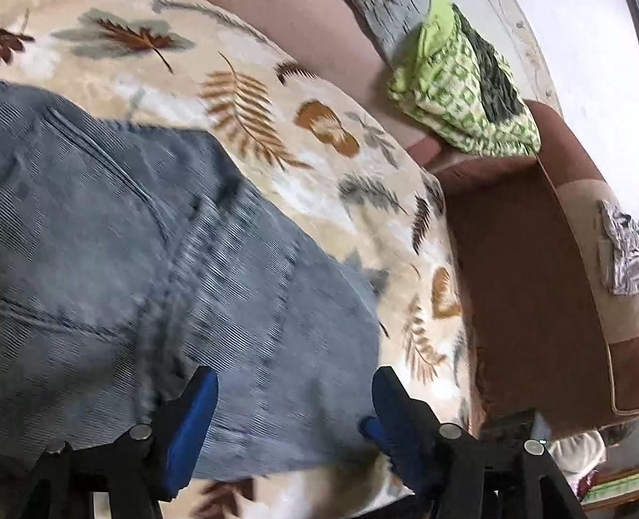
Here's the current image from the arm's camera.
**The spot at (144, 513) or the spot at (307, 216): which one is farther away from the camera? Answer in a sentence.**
The farther one is the spot at (307, 216).

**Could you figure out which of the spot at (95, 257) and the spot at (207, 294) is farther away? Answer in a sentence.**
The spot at (207, 294) lies farther out.

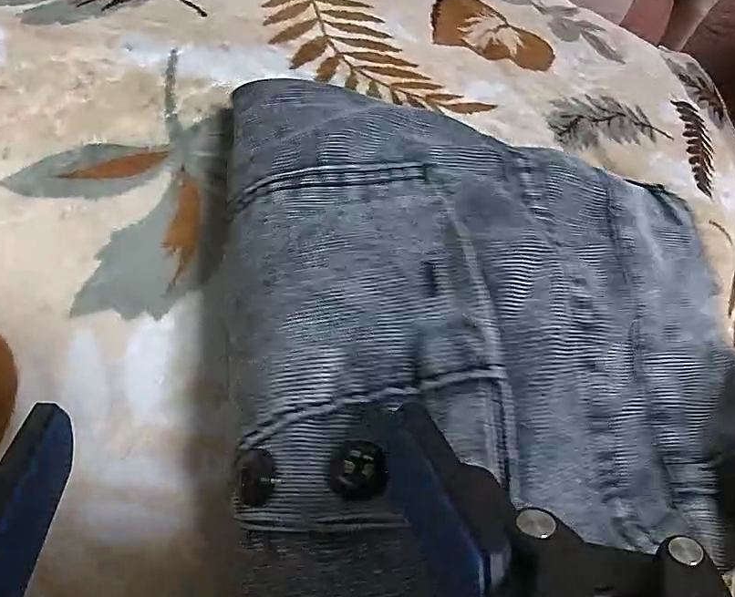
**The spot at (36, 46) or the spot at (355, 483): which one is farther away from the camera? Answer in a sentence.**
The farther one is the spot at (36, 46).

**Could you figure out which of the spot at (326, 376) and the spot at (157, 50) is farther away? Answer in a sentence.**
The spot at (157, 50) lies farther out.

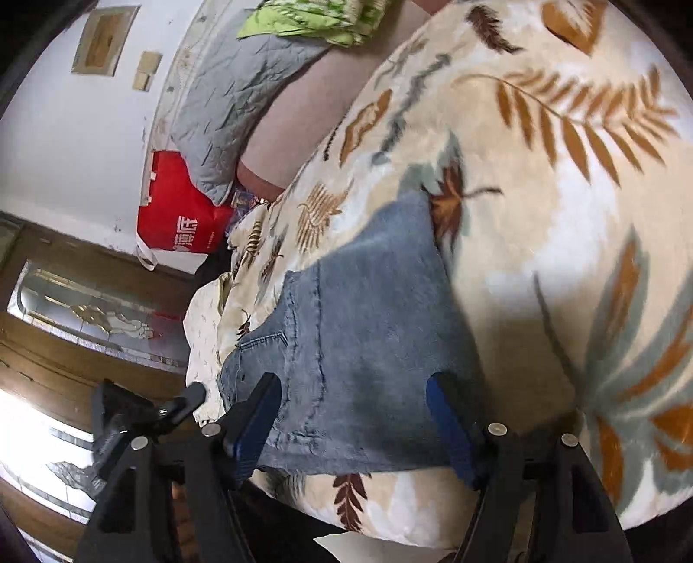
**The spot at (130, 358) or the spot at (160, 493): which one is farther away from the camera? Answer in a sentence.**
The farther one is the spot at (130, 358).

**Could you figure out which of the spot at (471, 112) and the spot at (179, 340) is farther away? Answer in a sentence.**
The spot at (179, 340) lies farther out.

